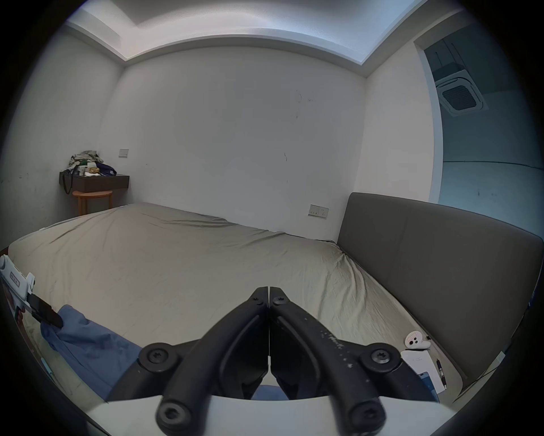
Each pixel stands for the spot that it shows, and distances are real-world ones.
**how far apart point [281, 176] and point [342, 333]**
1.19m

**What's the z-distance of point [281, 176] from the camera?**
1.33m

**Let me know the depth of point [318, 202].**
1.38m

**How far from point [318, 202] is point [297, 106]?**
0.89m

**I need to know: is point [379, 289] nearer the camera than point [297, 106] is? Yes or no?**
yes

